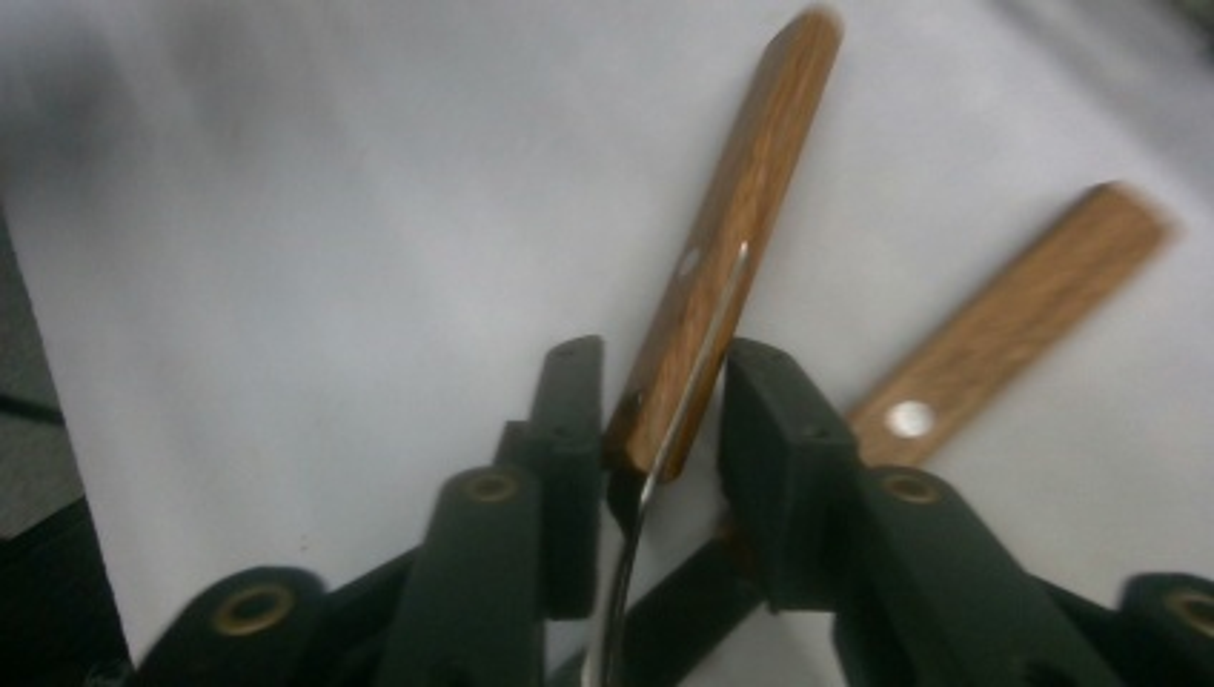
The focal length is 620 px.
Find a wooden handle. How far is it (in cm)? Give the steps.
Location: (1106, 236)
Endpoints: (975, 300), (1031, 361)
Size in pixels = sqrt((1031 - 975)**2 + (361 - 300)**2) = 83 px
Physical size ~ 1.3 cm
Distance from the camera = focal length * physical size / size in pixels = 620 * 1.3 / 83 = 9.7 cm
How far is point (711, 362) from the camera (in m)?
0.086
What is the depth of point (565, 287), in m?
0.126
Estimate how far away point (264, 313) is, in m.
0.128
